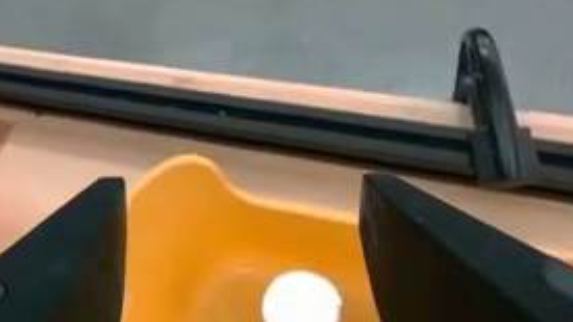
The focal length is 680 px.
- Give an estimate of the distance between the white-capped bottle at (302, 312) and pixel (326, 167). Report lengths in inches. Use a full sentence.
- Between the white-capped bottle at (302, 312) and pixel (326, 167), the distance is 4.2 inches.
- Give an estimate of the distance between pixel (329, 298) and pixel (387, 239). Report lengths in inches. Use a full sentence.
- Between pixel (329, 298) and pixel (387, 239), the distance is 5.9 inches.
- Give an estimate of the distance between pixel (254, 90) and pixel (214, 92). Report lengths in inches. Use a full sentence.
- Between pixel (254, 90) and pixel (214, 92), the distance is 0.8 inches.
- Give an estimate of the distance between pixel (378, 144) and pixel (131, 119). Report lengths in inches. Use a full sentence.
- Between pixel (378, 144) and pixel (131, 119), the distance is 5.1 inches.
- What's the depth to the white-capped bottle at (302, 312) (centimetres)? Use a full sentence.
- From the lens, the white-capped bottle at (302, 312) is about 24.4 centimetres away.
